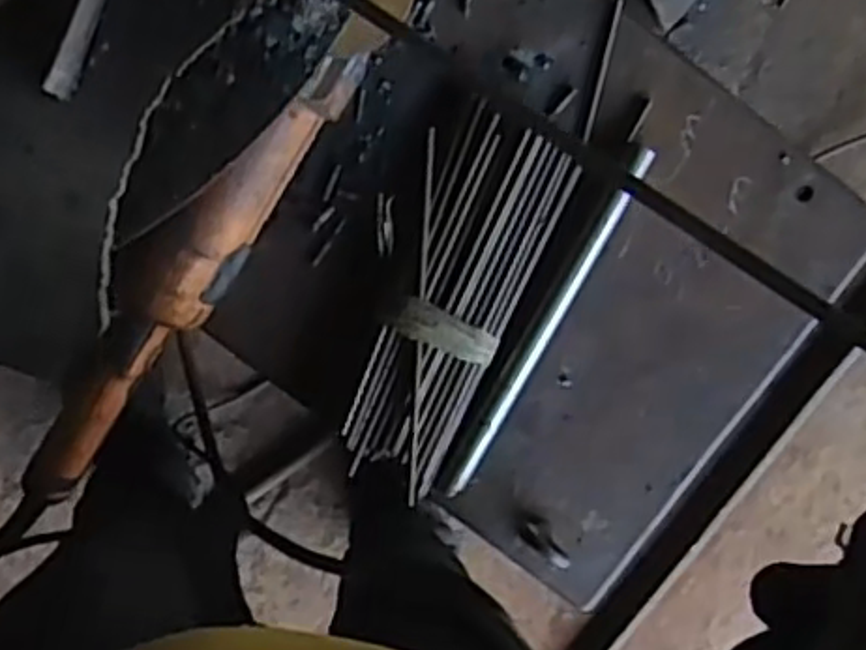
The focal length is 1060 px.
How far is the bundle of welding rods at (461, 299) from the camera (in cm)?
64.4
